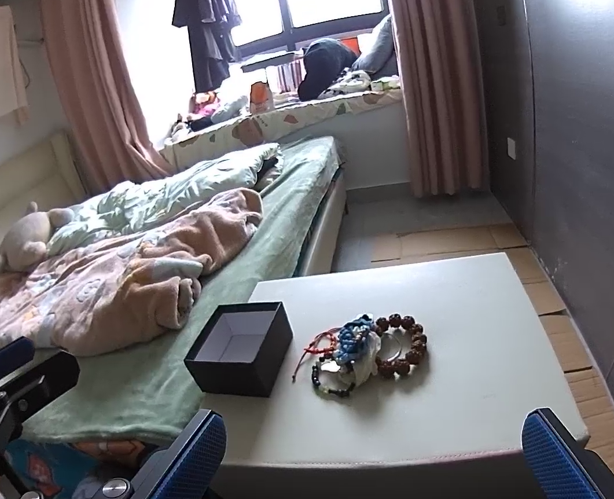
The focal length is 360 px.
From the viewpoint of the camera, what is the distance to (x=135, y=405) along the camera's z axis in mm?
447

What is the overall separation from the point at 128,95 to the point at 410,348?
233.6 cm

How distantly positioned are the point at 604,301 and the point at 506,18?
113.9 cm

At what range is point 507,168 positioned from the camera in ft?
4.82

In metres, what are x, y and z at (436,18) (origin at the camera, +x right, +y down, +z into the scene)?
(0.551, -1.163, 1.399)

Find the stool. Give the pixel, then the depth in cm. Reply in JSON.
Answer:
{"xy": [367, 451], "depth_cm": 29.7}

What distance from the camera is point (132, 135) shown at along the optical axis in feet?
6.73

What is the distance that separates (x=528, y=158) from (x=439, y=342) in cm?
114.1

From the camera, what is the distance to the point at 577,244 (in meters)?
0.83

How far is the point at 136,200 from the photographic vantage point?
133.6 centimetres

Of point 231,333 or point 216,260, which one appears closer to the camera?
point 231,333

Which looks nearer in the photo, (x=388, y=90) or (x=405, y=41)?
(x=405, y=41)

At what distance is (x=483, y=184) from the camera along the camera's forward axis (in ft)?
6.07

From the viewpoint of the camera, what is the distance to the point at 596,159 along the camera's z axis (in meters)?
0.66

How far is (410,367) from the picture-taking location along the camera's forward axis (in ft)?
1.24

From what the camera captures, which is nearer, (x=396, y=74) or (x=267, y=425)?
(x=267, y=425)

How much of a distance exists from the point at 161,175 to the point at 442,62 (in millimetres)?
1733

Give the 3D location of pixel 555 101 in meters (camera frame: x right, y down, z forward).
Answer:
(0.725, -0.505, 0.842)
